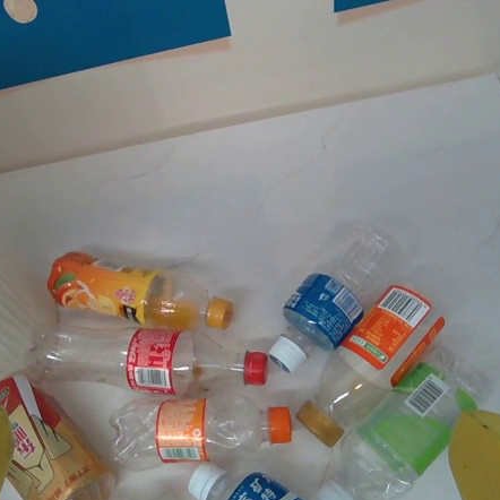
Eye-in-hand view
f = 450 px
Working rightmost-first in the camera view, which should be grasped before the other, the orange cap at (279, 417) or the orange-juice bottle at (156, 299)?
The orange cap.
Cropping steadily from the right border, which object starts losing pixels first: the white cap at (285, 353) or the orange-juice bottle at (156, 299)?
The white cap.
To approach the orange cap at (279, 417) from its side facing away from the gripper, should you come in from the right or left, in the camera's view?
Right.
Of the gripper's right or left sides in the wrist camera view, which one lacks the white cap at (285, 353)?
Left.
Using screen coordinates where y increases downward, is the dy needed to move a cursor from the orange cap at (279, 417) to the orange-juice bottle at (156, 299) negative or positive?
Negative.
